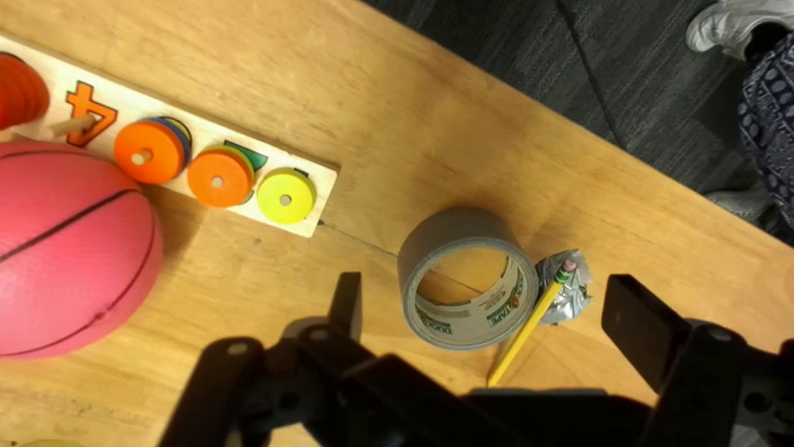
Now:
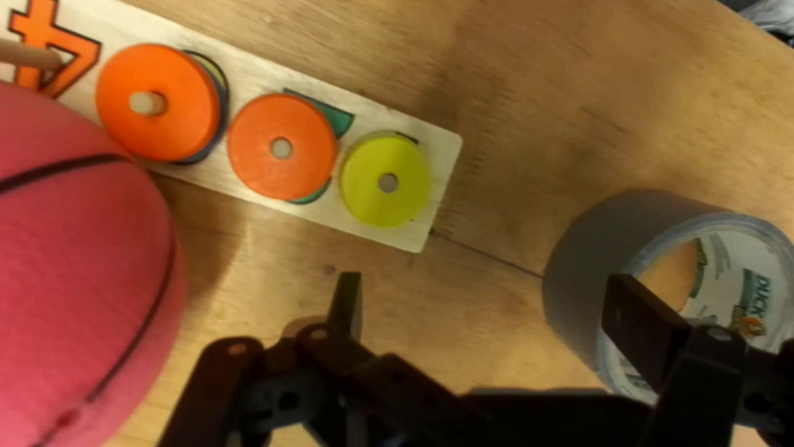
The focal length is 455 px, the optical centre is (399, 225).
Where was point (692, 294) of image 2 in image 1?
[501, 276]
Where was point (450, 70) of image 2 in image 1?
[334, 128]
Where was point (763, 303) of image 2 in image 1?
[521, 288]
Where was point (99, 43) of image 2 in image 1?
[116, 111]
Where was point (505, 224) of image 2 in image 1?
[373, 222]
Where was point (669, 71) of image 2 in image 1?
[484, 135]
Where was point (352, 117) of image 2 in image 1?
[267, 157]
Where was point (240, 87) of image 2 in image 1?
[199, 137]
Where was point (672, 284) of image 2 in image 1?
[490, 267]
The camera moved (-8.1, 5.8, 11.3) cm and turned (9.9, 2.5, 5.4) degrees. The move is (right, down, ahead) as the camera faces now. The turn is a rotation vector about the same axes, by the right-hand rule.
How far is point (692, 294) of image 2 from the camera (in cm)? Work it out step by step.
Same point in image 1: (501, 276)
Lens distortion: small
With the camera's turn undone = (501, 276) rotated by (-9.9, -2.5, -5.4) degrees = (492, 348)
Disparity in x = 492 - 692 = -200 px
Pixels from centre = 492 - 399 = 93 px
Depth = (focal length * move right - pixels from centre * move ahead) / disparity = (455 * (-8.1) - 93 * 11.3) / (-200) = (-3685.5 - 1050.9) / (-200) = -4736.4 / (-200) = 23.7 cm
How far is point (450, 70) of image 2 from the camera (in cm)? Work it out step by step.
Same point in image 1: (334, 128)
Lens distortion: small
With the camera's turn undone = (334, 128) rotated by (-9.9, -2.5, -5.4) degrees = (310, 215)
Disparity in y = 215 - 70 = 145 px
Pixels from centre = 215 - 225 = -10 px
Depth = (focal length * move down - pixels from centre * move ahead) / disparity = (455 * 5.8 - (-10) * 11.3) / 145 = (2639 - (-113)) / 145 = 2752 / 145 = 19.0 cm
